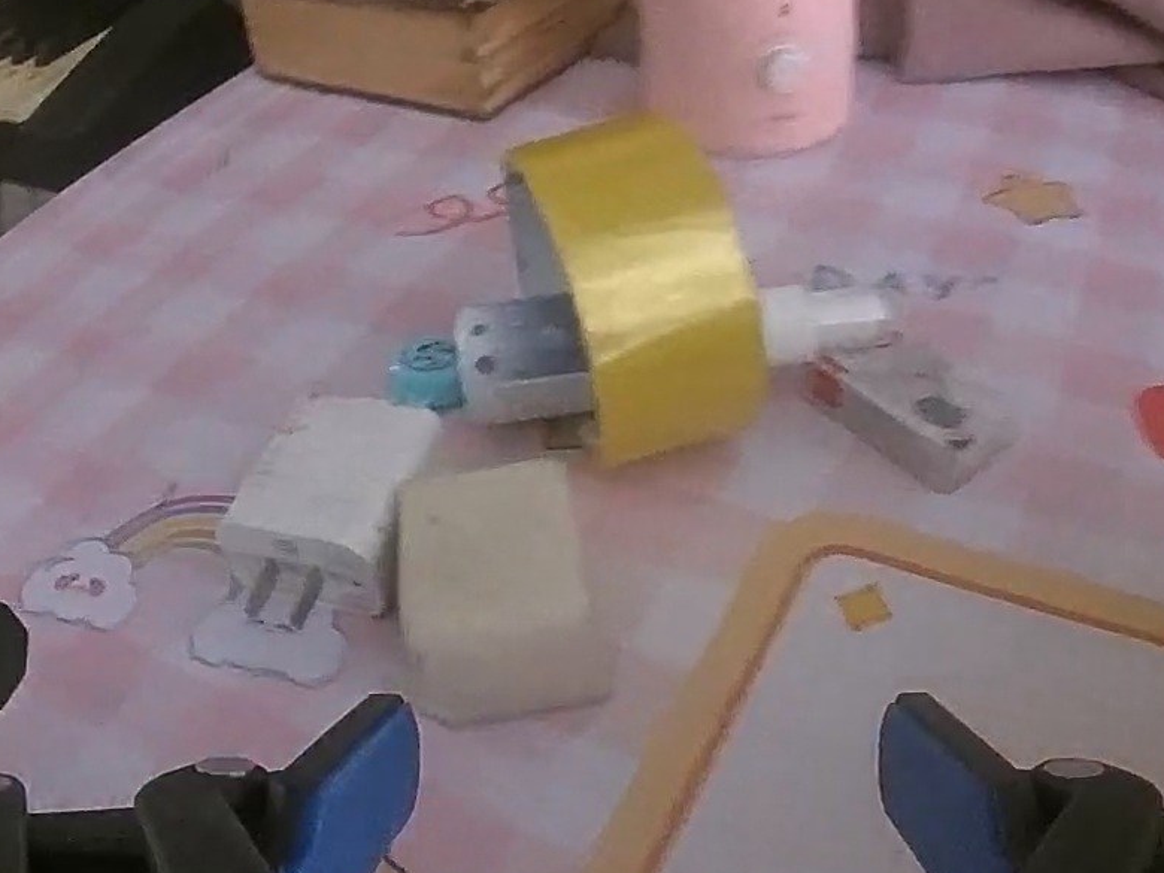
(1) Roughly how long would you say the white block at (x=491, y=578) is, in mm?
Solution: 59
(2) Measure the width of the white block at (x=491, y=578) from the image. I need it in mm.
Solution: 41
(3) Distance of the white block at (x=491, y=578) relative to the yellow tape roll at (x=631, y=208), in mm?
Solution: 93
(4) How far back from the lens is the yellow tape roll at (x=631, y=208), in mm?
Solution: 263
